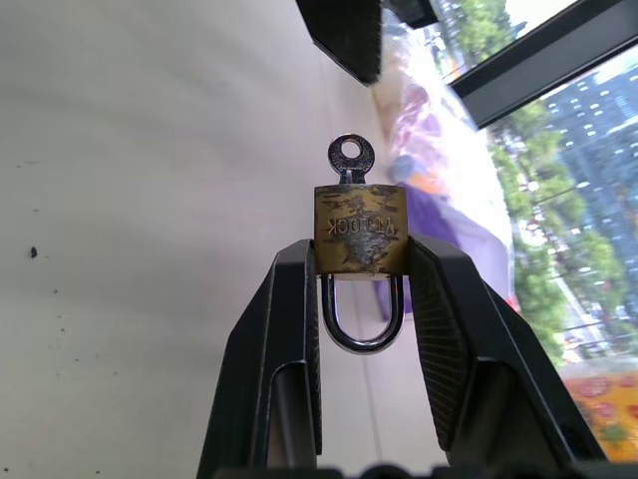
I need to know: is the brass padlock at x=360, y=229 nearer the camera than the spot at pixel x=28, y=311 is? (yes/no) Yes.
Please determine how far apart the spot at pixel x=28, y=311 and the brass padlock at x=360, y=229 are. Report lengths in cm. 11.5 cm.
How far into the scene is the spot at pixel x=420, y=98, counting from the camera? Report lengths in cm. 48.0 cm.
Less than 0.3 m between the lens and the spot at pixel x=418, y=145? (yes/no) No.
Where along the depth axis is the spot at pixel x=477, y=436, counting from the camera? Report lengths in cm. 6.5 cm.
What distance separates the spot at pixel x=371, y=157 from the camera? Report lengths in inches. 4.6 in.
